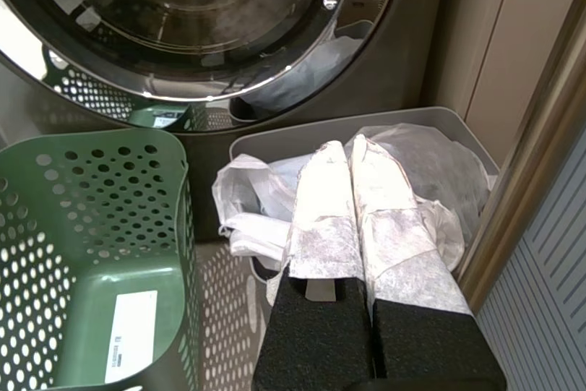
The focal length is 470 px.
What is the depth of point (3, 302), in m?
0.637
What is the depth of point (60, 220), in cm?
75.4
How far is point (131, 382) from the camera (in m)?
0.465
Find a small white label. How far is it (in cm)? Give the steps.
Position in the image: (130, 334)
Edge pixels: (110, 333), (154, 340)
Size in the image = sqrt((154 - 110)**2 + (340 - 333)**2) = 45 px
True size ~ 7.6 cm
Depth = focal length * true size / size in the image = 470 * 7.6 / 45 = 79.4 cm
